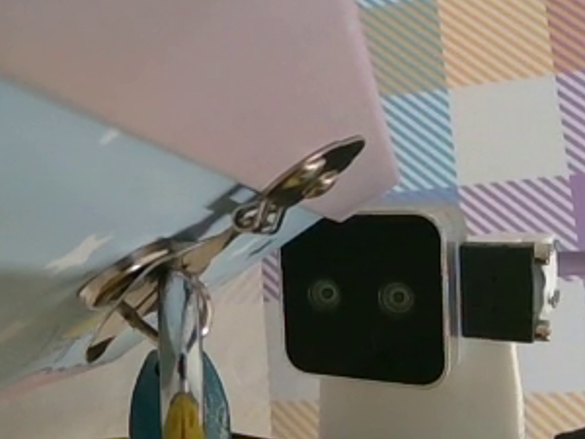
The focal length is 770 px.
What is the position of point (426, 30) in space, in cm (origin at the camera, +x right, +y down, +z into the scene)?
(11.8, -17.1, 71.0)

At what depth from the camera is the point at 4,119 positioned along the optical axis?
5.9 cm

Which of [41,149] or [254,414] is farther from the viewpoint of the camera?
[254,414]

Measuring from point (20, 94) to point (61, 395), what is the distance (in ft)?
0.758

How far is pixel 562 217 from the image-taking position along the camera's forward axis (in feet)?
2.189

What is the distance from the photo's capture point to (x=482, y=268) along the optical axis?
189 millimetres

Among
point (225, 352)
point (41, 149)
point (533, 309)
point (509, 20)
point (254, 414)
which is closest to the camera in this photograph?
point (41, 149)

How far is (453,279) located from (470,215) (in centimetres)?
50.5

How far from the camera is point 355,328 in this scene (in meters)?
0.194

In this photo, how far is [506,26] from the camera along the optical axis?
2.288 ft

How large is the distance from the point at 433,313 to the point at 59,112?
13.7 centimetres

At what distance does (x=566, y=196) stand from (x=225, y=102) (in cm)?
63.2

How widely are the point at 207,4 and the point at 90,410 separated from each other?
0.255 meters

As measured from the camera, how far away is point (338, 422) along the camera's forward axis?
0.697 feet

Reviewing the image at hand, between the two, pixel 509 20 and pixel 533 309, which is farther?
pixel 509 20

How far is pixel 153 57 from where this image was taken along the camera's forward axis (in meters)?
0.065

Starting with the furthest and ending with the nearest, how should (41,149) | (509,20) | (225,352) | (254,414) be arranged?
1. (509,20)
2. (254,414)
3. (225,352)
4. (41,149)

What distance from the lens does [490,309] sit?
18.9 centimetres

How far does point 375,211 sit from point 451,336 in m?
0.034

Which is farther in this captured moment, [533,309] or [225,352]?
[225,352]

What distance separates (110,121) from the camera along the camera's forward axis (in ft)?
0.227

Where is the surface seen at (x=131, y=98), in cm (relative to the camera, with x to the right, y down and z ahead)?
(-1.5, -1.1, 6.8)

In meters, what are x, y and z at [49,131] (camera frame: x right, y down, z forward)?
(-0.021, -0.008, 0.064)
